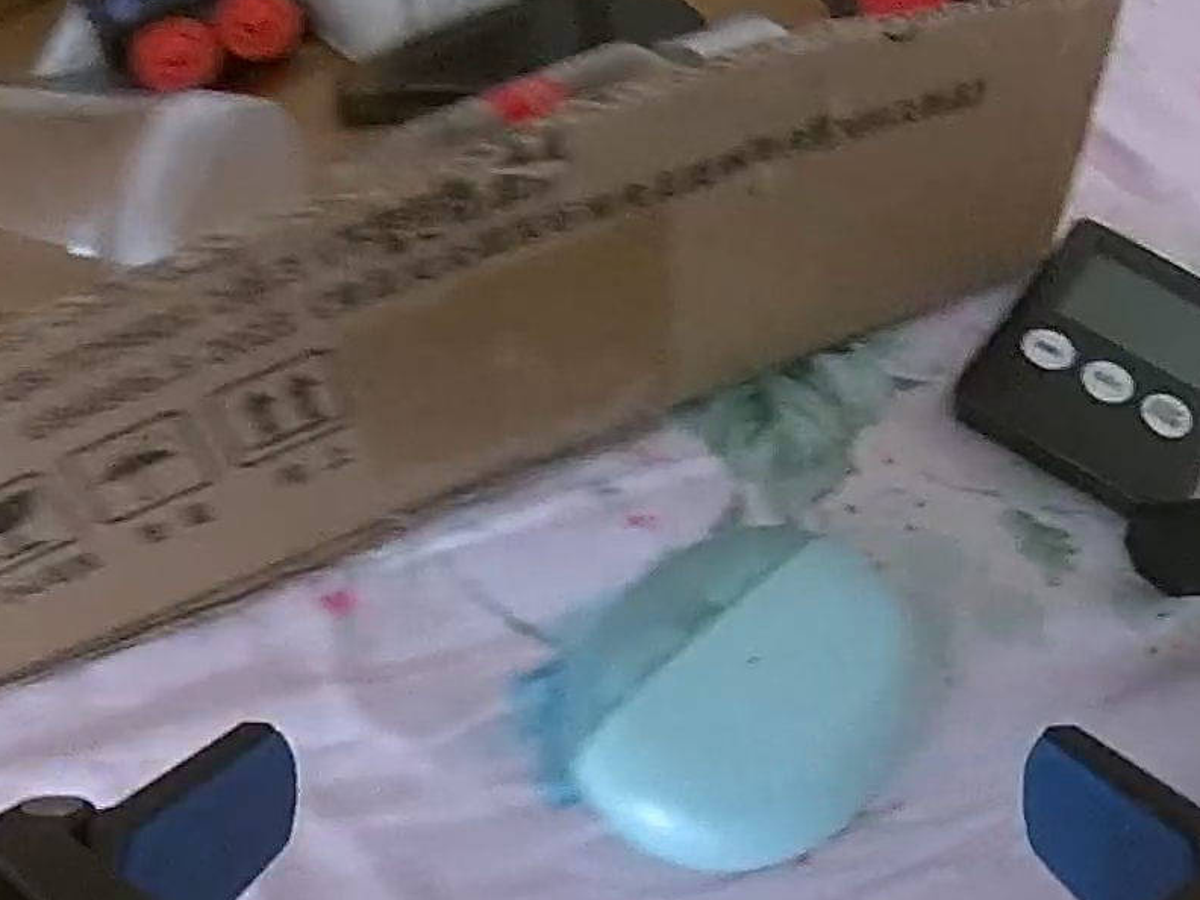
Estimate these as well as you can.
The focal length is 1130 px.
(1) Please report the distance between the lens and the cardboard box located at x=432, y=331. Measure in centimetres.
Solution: 16.7 centimetres
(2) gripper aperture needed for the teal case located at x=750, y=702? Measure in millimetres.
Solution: 58 millimetres
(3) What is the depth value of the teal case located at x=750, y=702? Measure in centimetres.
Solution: 16.3 centimetres
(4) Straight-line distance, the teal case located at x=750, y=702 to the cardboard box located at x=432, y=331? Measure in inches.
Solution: 2.9 inches
